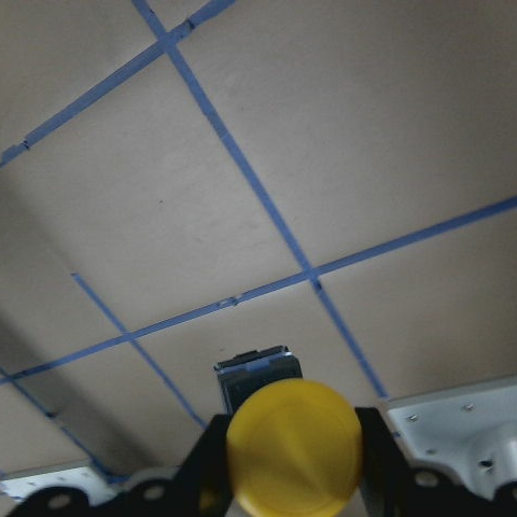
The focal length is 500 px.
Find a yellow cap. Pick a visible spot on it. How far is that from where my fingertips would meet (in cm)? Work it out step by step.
Where the fingertips would meet: pixel (291, 438), depth ~ 16.0 cm
Yellow cap: pixel (293, 438), depth ~ 13.5 cm
Forward = object depth - fingertip depth = 13.5 - 16.0 = -2.5 cm
Right of the fingertips ~ -0.1 cm
Down from the fingertips ~ -0.9 cm
Total distance = sqrt(forward**2 + right**2 + down**2) = sqrt((-2.5)**2 + (-0.1)**2 + (-0.9)**2) = 2.7 cm
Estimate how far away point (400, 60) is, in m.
0.36
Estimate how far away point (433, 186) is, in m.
0.41
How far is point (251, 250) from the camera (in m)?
0.49
